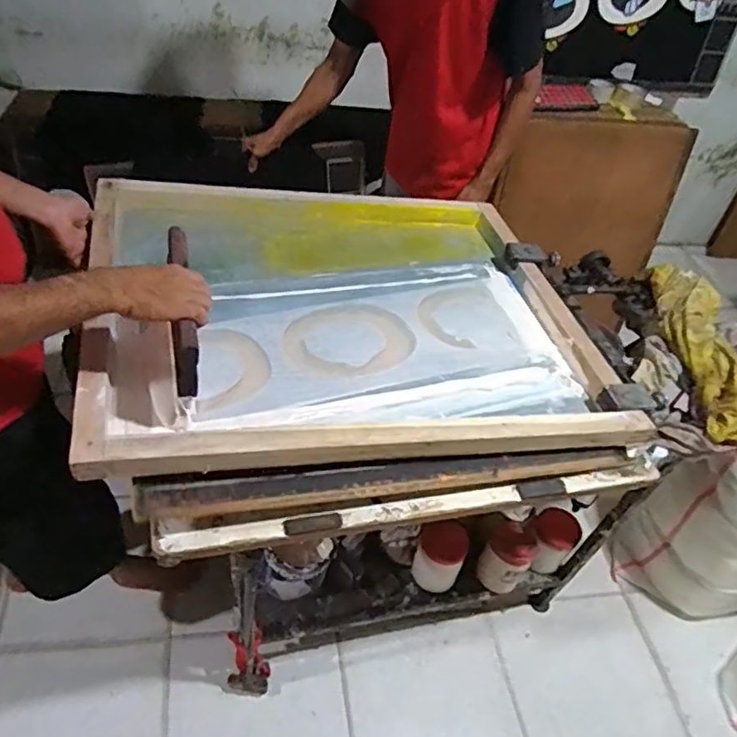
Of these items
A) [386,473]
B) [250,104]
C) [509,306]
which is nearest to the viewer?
[386,473]

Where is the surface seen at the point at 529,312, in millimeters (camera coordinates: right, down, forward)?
(317, -111, 1200)

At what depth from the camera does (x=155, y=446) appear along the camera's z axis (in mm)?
757

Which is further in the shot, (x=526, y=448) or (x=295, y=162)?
(x=295, y=162)

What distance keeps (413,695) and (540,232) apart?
154.2cm

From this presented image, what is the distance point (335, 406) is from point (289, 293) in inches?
11.32

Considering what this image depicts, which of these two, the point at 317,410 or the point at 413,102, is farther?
the point at 413,102

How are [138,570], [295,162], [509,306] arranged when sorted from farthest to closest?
[295,162], [138,570], [509,306]

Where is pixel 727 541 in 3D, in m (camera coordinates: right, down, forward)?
(0.834, 0.406, 1.446)

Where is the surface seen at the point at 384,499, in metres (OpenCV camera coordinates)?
(0.021, 0.193, 0.871)

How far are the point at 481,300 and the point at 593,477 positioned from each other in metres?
0.405

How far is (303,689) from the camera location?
138.9cm

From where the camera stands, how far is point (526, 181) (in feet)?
6.618

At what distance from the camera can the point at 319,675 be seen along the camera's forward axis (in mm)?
1419

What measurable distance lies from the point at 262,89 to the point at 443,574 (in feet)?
6.028

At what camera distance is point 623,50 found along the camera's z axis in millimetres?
2097

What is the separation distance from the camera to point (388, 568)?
4.444 ft

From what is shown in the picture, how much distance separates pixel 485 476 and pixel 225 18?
186.2cm

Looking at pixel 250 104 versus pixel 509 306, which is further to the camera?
pixel 250 104

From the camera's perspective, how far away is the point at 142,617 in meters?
1.422

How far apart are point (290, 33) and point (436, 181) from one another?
0.916 metres

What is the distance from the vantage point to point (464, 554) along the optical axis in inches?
54.68

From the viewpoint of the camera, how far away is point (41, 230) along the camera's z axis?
3.056 feet
